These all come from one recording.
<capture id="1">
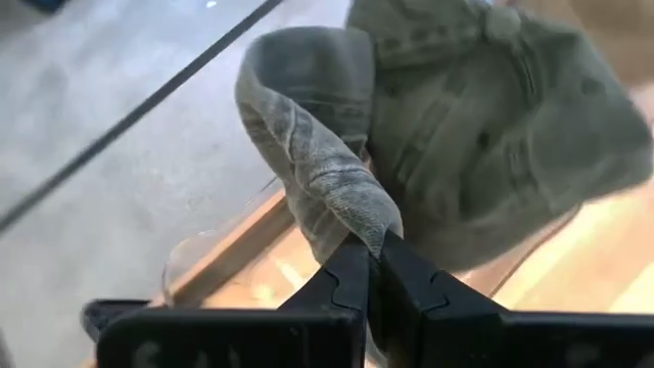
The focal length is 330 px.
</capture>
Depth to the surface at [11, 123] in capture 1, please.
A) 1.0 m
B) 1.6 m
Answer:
B
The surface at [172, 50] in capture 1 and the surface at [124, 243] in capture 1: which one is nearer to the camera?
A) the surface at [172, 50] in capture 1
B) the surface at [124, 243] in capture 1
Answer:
B
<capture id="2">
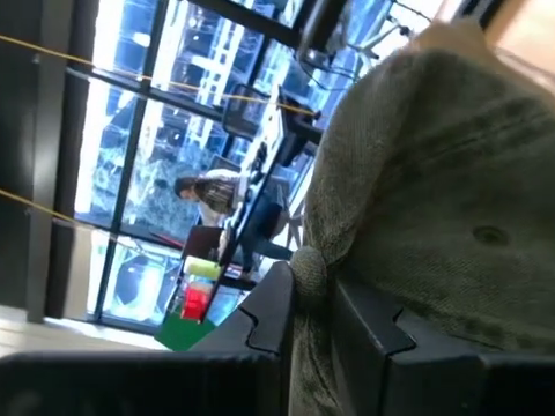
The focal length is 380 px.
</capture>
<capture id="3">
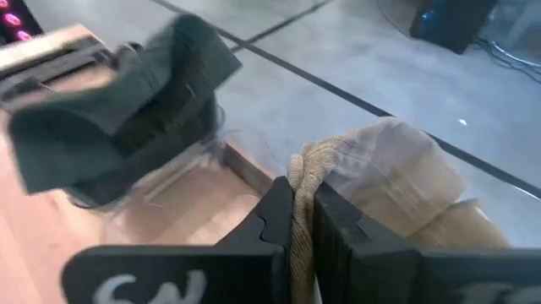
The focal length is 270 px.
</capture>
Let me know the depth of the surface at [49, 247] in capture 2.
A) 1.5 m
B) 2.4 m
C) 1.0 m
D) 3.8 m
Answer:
D
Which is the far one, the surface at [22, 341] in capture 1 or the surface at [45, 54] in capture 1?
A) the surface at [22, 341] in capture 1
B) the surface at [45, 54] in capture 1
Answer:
B
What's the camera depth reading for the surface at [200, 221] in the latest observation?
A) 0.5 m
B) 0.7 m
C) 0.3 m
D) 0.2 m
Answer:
C
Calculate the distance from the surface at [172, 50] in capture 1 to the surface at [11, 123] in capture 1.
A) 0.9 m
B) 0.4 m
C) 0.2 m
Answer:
A
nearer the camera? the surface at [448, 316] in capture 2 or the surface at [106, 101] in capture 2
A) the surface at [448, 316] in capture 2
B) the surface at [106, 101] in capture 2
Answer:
A
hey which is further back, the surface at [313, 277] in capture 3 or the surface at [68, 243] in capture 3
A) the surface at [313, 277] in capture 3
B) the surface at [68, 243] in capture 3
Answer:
B
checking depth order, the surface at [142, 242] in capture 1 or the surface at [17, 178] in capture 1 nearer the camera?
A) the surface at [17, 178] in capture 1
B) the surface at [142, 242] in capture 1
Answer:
B
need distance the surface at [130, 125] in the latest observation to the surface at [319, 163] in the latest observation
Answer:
0.2 m
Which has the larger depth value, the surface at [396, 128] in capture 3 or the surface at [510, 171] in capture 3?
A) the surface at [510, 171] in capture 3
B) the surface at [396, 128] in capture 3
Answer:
A
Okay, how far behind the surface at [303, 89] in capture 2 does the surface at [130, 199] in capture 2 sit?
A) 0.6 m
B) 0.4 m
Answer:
A
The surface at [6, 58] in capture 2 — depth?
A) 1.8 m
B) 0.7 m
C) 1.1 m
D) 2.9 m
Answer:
D
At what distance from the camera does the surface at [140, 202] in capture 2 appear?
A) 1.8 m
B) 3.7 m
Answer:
B
